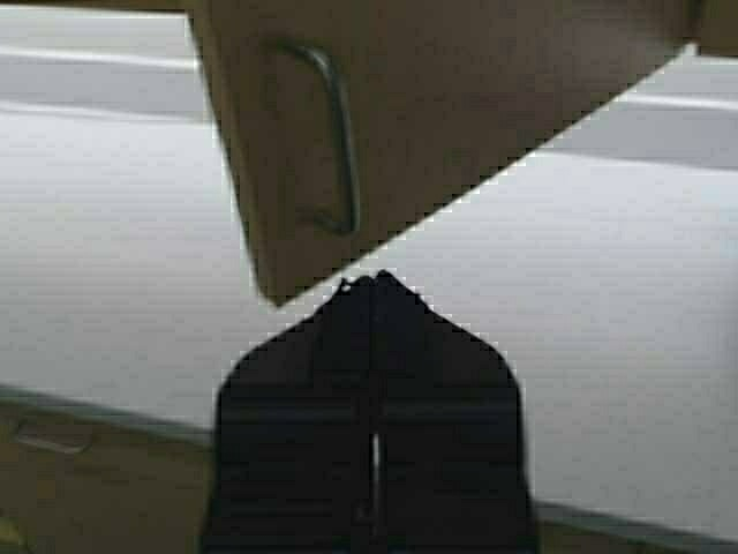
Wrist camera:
(1) Please tell me the depth of point (85,403) as seen from the camera.
[A] 70.5 centimeters
[B] 135.5 centimeters
Solution: A
(2) Taking depth into account, what's the distance between point (85,403) and point (200,104)?
[A] 50.6 centimeters
[B] 31.2 centimeters
Solution: A
(3) Let me check the distance from point (612,471) to point (157,444).
[A] 41.6 centimeters
[B] 192.3 centimeters
[C] 89.5 centimeters
[D] 19.4 centimeters
Solution: A
(4) Tell me which of point (200,104) and point (685,507) sits nearer to the lens.
[A] point (200,104)
[B] point (685,507)
Solution: B
(5) How far does the camera sit from point (692,462)?
[A] 273.1 centimeters
[B] 63.6 centimeters
[C] 103.3 centimeters
[D] 168.0 centimeters
Solution: B
(6) How far off is point (662,447) from whoever took this picture?
[A] 40.3 centimeters
[B] 64.7 centimeters
Solution: B
